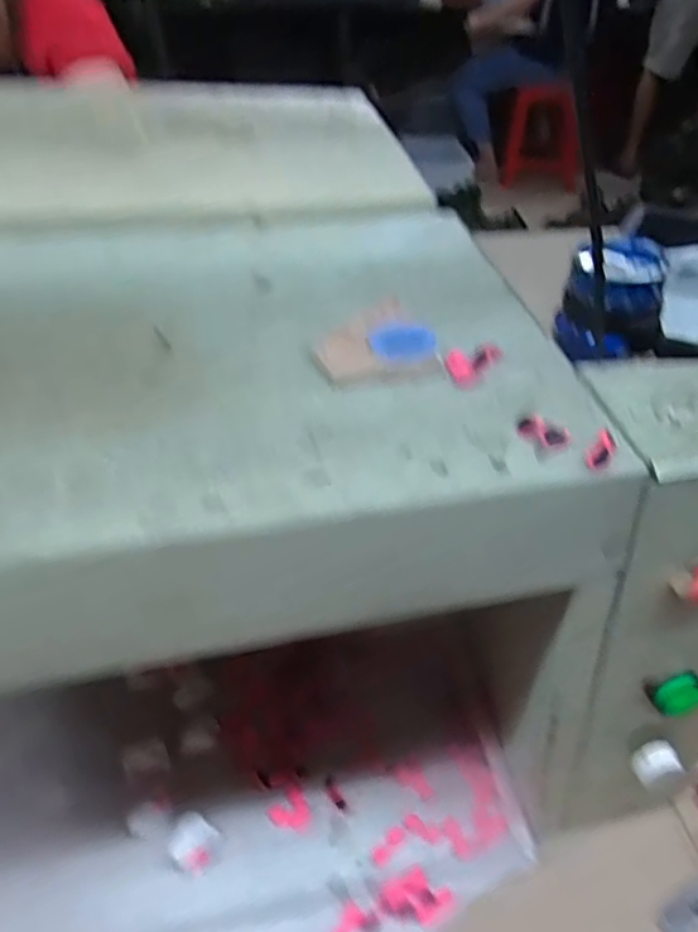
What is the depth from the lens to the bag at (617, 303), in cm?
55.1
